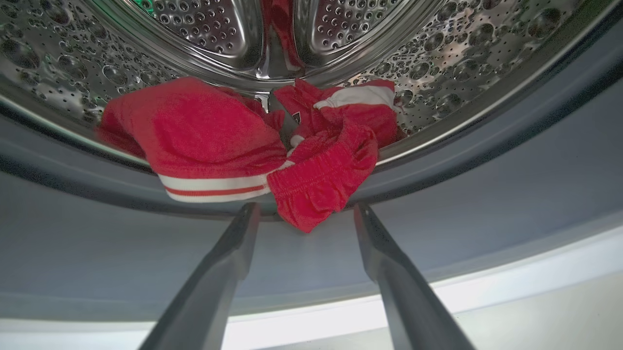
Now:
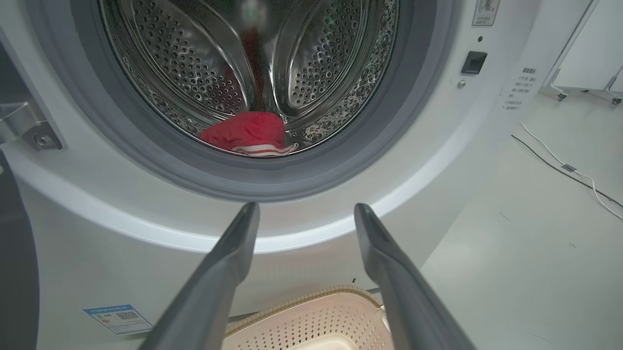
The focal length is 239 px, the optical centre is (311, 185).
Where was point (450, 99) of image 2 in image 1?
out of view
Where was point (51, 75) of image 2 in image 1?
out of view
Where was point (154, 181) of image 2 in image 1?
out of view
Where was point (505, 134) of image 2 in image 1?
out of view
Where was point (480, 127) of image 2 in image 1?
out of view
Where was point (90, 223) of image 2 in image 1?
out of view
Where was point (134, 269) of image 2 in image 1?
out of view
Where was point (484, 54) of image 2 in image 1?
out of view
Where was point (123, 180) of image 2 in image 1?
out of view
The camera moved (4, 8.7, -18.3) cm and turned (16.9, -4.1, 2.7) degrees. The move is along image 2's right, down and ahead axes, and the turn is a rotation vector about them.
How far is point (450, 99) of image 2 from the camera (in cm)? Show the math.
In image 1: out of view, so can't triangulate
Estimated depth ~ 23.9 cm
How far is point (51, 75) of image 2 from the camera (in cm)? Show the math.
In image 1: out of view, so can't triangulate
Estimated depth ~ 15.9 cm
